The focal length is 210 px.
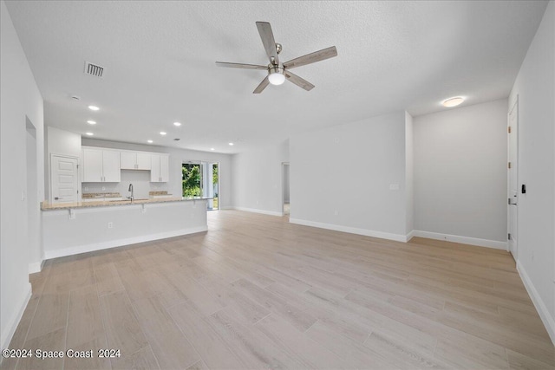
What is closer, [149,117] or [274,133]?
[149,117]

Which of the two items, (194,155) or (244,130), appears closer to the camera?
(244,130)

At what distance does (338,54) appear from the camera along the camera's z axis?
2.33m

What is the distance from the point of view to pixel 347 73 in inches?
107

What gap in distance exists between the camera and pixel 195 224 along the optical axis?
5230 millimetres

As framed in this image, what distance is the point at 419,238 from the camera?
14.6ft

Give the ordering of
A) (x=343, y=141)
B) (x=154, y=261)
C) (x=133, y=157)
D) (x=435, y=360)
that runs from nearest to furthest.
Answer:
(x=435, y=360)
(x=154, y=261)
(x=343, y=141)
(x=133, y=157)

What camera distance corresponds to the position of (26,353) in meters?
1.52

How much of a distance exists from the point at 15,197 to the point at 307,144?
17.5ft

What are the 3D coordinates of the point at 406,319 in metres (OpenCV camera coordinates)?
(1.14, 1.19, 1.86)

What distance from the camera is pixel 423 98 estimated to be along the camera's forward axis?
11.8ft

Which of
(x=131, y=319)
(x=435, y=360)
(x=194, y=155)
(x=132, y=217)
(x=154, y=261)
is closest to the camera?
(x=435, y=360)

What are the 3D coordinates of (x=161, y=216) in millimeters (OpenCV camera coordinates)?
(-2592, 699, 4688)

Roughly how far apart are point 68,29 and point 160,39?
0.78 m

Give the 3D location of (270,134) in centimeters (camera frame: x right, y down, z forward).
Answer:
(-19, -148, 618)

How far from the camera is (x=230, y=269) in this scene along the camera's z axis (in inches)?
116

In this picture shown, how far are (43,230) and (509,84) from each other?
762 centimetres

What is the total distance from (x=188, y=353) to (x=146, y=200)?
3883mm

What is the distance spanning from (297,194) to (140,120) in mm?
4344

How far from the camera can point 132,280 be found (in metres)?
2.63

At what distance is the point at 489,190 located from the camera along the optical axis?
3.88 meters

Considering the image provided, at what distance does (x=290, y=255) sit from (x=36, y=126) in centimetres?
423

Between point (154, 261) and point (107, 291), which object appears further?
point (154, 261)
